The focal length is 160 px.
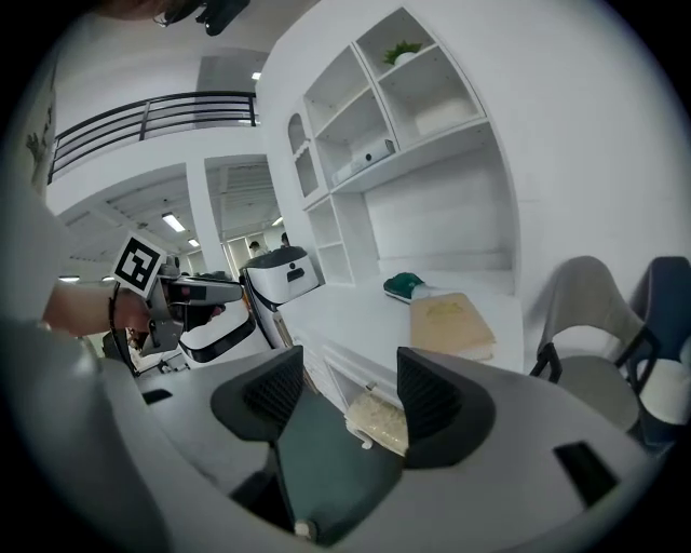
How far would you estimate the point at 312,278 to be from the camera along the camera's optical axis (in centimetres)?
142.8

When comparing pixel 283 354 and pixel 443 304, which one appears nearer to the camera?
pixel 283 354

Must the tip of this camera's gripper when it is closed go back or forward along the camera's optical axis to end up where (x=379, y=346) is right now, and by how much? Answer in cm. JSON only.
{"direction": "forward", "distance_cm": 28.0}

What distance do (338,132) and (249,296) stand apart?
1.436 m

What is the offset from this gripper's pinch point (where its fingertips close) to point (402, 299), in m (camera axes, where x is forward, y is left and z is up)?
(0.454, -0.196, -0.053)

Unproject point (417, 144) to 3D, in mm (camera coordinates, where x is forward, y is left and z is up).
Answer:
(412, -213, 393)

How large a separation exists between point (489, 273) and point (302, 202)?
3.437ft

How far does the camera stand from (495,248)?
1.736 feet

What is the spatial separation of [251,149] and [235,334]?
2112 millimetres

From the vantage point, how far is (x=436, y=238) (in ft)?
2.322

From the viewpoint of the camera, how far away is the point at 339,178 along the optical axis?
692mm

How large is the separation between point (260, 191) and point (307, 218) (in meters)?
3.123

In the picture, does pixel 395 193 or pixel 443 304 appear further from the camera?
pixel 395 193

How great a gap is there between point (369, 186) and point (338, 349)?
79.0 centimetres

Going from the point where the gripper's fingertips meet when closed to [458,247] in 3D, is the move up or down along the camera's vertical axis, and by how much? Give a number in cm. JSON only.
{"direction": "up", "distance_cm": 15.2}

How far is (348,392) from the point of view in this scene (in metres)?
0.695

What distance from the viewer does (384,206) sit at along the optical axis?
85.4cm

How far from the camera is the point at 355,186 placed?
0.754 m

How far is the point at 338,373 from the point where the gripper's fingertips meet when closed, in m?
0.690

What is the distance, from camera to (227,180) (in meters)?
2.075

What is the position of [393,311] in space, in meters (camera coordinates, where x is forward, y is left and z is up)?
(0.527, -0.149, -0.140)

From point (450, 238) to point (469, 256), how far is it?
11.6 cm

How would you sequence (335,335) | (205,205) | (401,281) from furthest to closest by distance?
1. (205,205)
2. (401,281)
3. (335,335)

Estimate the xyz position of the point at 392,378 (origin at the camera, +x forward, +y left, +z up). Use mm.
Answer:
(313, -95, -239)

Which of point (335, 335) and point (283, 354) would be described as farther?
point (335, 335)

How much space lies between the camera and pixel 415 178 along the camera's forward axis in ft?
2.228

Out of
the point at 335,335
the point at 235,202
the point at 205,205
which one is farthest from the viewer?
the point at 235,202
